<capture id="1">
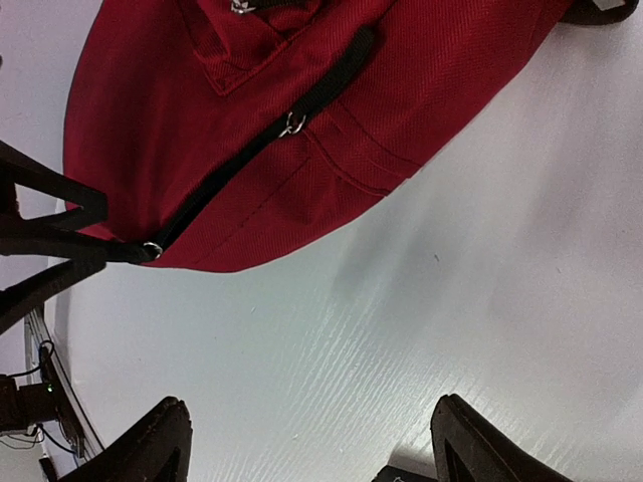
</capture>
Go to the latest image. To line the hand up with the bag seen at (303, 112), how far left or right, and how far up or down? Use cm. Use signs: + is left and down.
(0.6, -7.6)
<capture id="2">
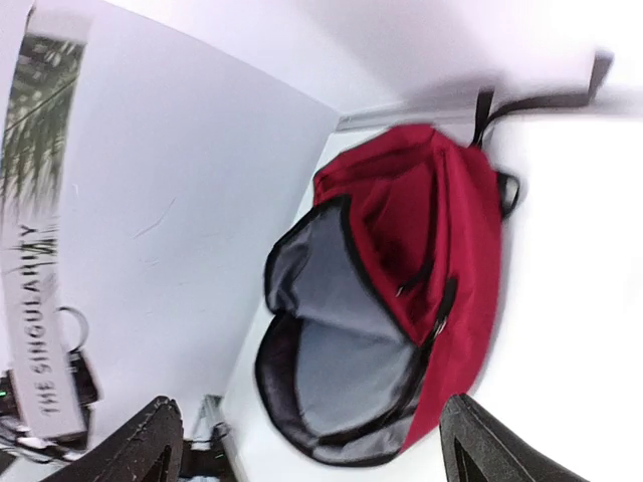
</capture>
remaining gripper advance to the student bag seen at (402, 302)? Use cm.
18.8
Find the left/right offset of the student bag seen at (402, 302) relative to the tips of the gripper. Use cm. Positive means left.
-7.8
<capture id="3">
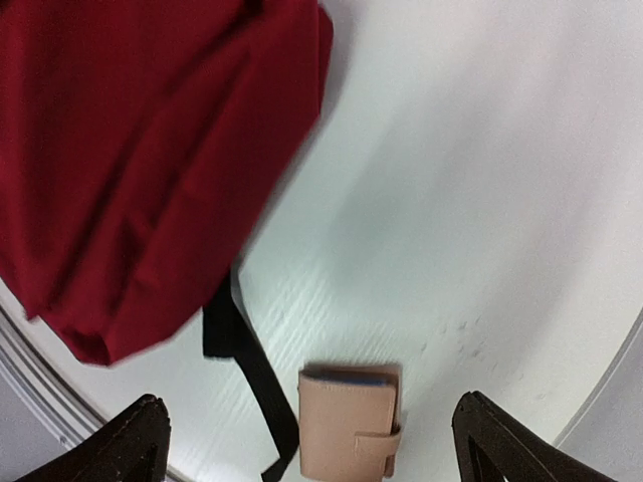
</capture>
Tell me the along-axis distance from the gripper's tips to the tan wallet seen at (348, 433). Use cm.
8.3
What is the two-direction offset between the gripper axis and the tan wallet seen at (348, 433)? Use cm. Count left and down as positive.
(-2.4, 14.5)
